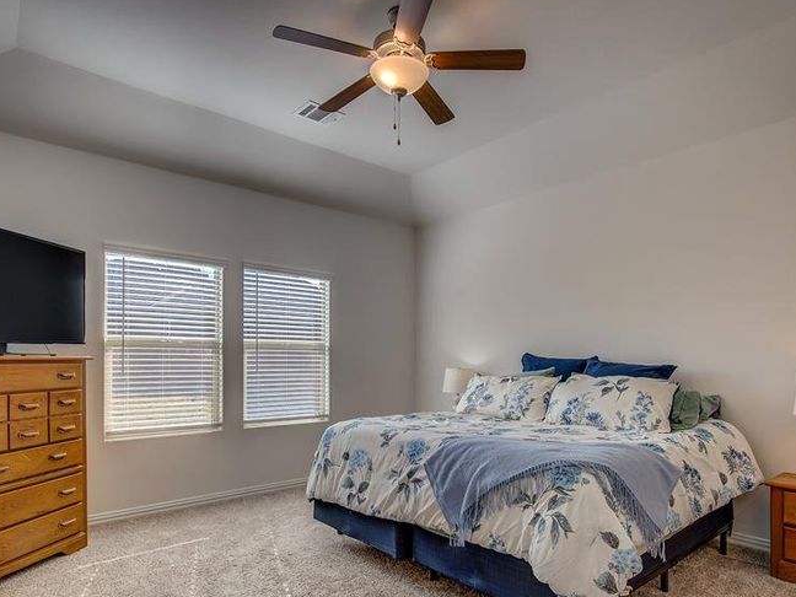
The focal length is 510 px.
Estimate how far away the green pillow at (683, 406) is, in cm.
321.9
